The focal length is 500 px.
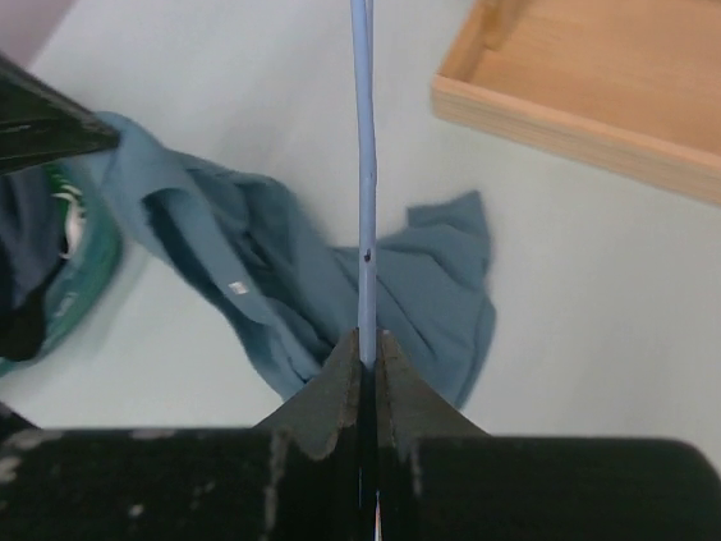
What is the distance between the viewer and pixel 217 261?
370mm

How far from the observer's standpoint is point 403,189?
20.40 inches

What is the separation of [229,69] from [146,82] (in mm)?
115

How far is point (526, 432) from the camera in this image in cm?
42.1

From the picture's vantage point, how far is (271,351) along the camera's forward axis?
1.439 feet

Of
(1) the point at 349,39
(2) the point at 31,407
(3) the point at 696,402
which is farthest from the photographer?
(1) the point at 349,39

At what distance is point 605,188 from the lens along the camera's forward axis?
1.549ft

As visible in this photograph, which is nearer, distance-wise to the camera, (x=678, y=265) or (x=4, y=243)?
(x=678, y=265)

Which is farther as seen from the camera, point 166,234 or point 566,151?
point 566,151

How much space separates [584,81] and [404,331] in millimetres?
320

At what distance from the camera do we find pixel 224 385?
49.5 cm

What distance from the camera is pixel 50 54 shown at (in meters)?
0.702

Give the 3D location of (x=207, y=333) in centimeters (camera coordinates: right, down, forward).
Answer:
(-15.7, 6.4, 51.7)

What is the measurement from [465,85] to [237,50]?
31.0 cm

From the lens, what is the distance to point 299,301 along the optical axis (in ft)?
1.512

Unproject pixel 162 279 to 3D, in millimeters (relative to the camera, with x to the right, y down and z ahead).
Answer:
(-215, 10, 549)

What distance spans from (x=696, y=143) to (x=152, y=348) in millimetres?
574
